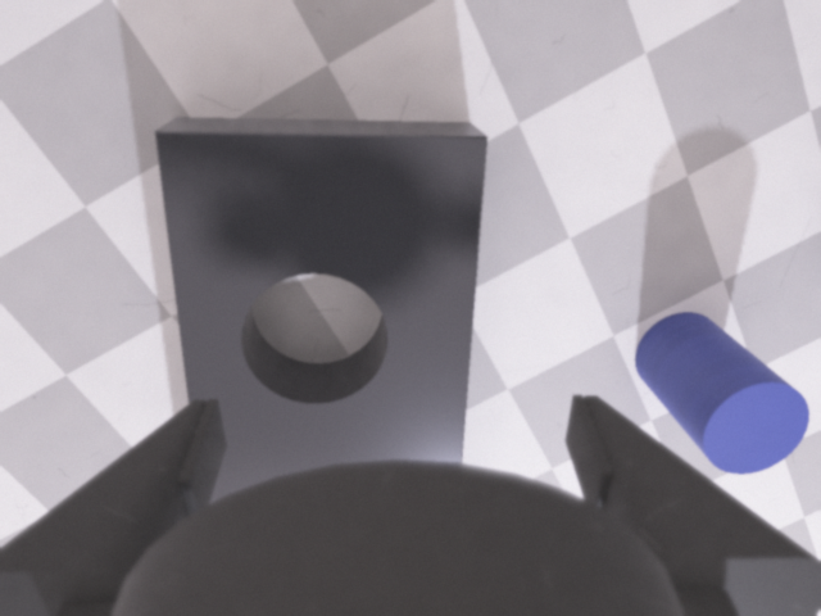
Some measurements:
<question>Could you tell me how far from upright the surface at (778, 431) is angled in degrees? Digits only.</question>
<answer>90</answer>
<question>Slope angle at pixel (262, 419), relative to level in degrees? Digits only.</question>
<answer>0</answer>
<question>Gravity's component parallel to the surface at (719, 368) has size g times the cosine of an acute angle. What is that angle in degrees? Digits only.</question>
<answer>0</answer>
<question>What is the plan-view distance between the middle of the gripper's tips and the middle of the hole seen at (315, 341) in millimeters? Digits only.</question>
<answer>22</answer>
